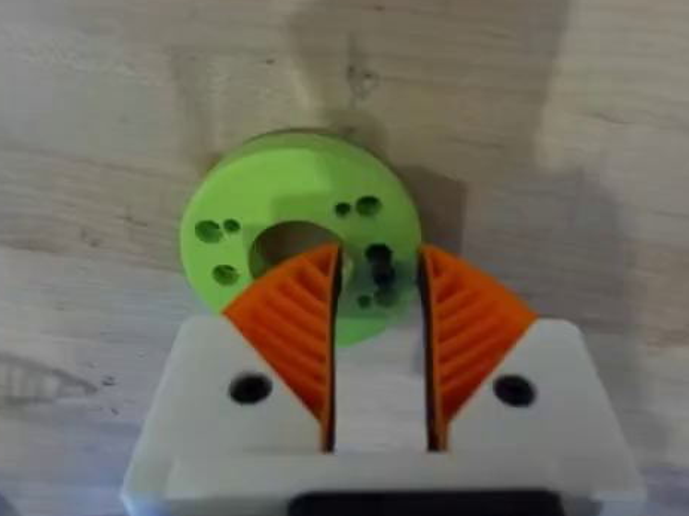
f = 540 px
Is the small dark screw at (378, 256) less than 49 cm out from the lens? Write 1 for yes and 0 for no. 1
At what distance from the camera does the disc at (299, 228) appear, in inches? 7.8 in
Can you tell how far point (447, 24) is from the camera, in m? 0.169 m
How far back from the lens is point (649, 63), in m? 0.170 m
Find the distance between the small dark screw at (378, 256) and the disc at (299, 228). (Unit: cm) 3.0 cm
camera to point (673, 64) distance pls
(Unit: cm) 17.0 cm
